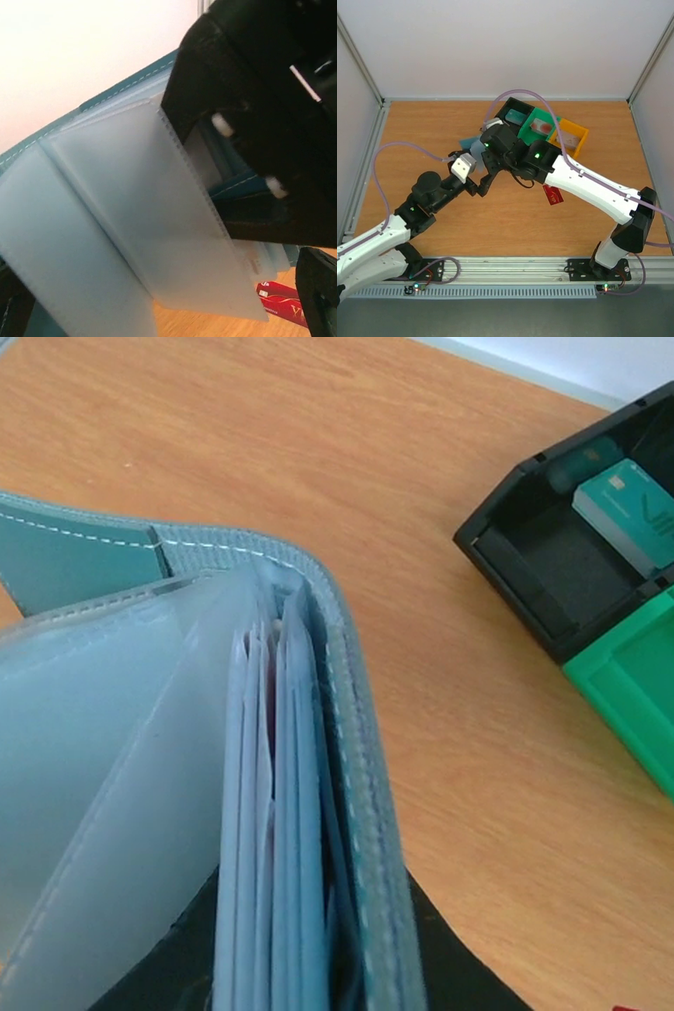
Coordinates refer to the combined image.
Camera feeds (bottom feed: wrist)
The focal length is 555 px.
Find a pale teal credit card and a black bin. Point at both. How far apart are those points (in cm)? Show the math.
Pale teal credit card: pixel (638, 513), depth ~ 41.7 cm
Black bin: pixel (535, 577), depth ~ 37.3 cm
Difference across the image ~ 11.3 cm
Depth difference = 41.7 - 37.3 = 4.4 cm
Total distance = sqrt(difference across the image**2 + depth difference**2) = sqrt(11.3**2 + 4.4**2) = 12.1 cm
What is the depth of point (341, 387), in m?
0.496
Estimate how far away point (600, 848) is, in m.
0.348
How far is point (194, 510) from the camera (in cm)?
45.1
